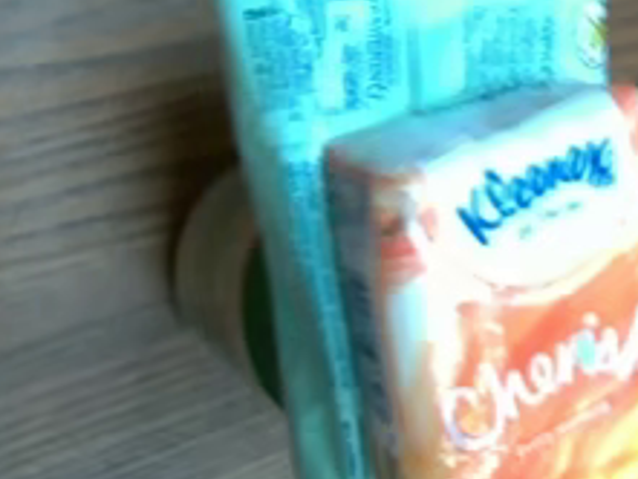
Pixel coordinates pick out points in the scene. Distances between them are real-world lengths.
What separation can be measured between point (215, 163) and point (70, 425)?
0.080 metres

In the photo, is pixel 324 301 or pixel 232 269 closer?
pixel 324 301

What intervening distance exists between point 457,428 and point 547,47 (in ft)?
0.230

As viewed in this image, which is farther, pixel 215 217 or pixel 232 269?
pixel 215 217

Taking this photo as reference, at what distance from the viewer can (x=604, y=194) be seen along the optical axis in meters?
0.150

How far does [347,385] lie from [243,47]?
0.059 metres

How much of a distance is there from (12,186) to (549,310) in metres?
0.150

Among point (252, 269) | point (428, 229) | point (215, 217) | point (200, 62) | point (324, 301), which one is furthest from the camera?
point (200, 62)

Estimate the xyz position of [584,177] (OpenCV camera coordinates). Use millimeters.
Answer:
(43, -10, 148)

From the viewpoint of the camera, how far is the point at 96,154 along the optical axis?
0.821 feet

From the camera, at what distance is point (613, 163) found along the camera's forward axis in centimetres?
15.0

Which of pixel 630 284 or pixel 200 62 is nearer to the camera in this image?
pixel 630 284

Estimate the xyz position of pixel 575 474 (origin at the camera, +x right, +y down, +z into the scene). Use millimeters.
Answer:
(45, 41, 161)

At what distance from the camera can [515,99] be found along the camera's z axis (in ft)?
0.504

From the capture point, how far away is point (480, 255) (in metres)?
0.143

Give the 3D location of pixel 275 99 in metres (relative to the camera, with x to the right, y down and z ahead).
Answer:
(-0.007, -0.023, 0.156)

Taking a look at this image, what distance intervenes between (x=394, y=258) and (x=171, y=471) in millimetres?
150

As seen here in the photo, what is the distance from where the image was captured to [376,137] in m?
0.152

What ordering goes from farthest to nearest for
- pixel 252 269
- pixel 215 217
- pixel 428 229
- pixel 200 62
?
pixel 200 62, pixel 215 217, pixel 252 269, pixel 428 229

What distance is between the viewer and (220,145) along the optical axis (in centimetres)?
26.2

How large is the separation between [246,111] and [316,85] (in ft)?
0.042

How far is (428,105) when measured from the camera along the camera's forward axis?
6.43 inches

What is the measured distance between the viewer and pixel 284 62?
155mm
